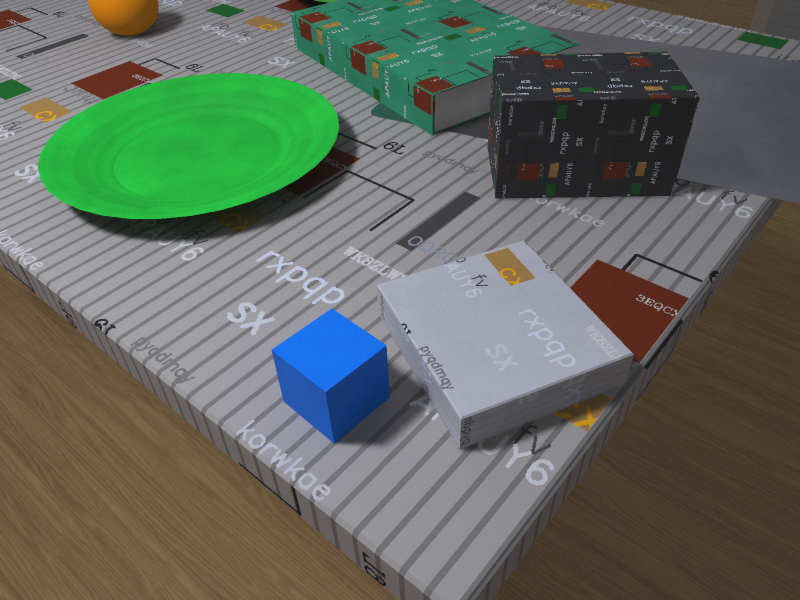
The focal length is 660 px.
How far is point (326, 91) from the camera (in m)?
0.573
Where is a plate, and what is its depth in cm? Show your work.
Pixel: (188, 146)
Edges: (39, 174), (337, 117)
Size in the image = √((337 − 39)² + (174 − 117)²) = 303 px
Actual size ≈ 20.9 cm
Depth = focal length × actual size ÷ size in the image = 660 × 20.9 ÷ 303 = 45.5 cm
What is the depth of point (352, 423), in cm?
30.4
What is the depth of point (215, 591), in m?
0.938
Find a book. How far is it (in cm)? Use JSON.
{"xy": [420, 53], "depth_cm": 54.2}
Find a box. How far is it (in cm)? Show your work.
Pixel: (500, 341)
Edges: (412, 369), (583, 302)
Size in the image = √((583 − 412)² + (369 − 302)²) = 184 px
Actual size ≈ 9.2 cm
Depth = focal length × actual size ÷ size in the image = 660 × 9.2 ÷ 184 = 33.0 cm
